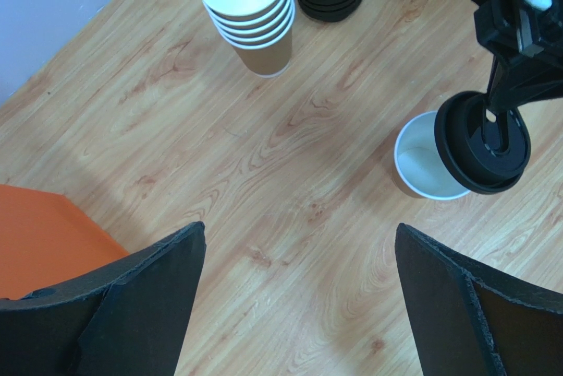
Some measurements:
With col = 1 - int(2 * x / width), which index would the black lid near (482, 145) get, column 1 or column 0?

Column 0

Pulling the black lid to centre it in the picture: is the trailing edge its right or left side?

Right

